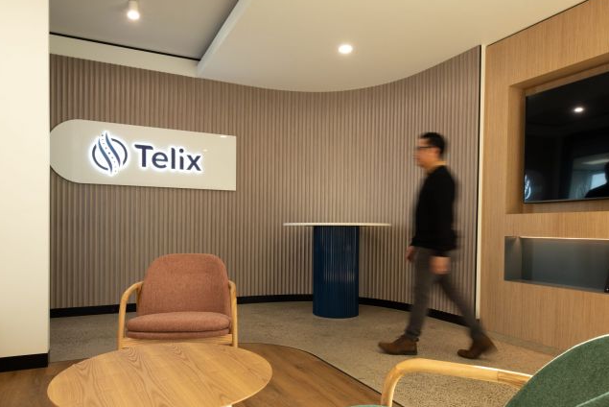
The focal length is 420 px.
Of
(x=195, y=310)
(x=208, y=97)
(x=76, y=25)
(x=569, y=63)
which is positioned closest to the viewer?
(x=195, y=310)

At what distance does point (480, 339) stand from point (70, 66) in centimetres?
520

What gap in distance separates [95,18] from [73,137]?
1.34 metres

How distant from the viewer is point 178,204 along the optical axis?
5512 mm

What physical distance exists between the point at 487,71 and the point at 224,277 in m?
3.37

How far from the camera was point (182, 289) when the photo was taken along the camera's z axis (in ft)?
10.1

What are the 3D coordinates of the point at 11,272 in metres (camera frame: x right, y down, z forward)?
(-2.10, 0.49, 3.03)

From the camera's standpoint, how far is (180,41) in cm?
521

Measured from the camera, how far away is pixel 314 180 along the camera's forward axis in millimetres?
6170

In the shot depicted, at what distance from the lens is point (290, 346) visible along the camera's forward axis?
372cm

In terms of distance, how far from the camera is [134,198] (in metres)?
5.28

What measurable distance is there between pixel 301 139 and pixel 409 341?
354 centimetres

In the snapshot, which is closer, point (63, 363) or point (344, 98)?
point (63, 363)

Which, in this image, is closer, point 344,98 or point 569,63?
point 569,63

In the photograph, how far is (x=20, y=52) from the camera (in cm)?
310

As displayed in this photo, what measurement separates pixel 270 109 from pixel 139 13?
208 cm

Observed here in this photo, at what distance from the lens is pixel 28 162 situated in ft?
10.2

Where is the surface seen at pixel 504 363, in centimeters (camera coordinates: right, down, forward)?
(156, 124, 326)

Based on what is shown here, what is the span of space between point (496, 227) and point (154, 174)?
4004 millimetres

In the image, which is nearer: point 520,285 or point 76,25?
point 520,285

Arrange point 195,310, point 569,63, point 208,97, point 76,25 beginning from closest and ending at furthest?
point 195,310
point 569,63
point 76,25
point 208,97

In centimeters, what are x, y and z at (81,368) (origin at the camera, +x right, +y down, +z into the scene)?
(-90, 67, 170)

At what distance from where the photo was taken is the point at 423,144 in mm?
3334
